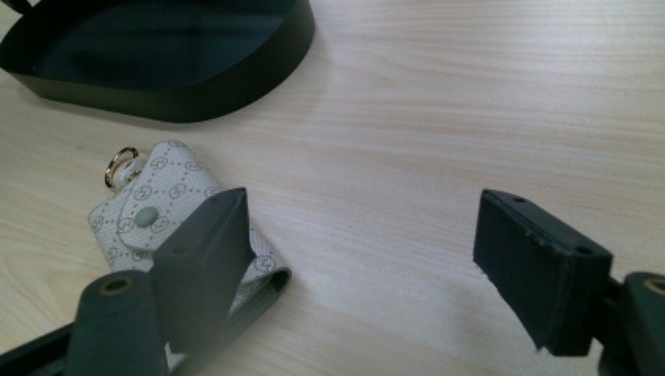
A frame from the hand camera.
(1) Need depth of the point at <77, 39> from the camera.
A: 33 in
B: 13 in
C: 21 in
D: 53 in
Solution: B
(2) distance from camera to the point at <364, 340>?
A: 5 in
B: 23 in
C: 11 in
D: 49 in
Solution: A
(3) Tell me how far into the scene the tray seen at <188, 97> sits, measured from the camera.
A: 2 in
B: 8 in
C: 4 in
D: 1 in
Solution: B
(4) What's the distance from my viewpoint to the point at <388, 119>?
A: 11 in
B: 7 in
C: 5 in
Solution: B
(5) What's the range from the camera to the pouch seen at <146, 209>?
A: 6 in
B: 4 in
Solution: A
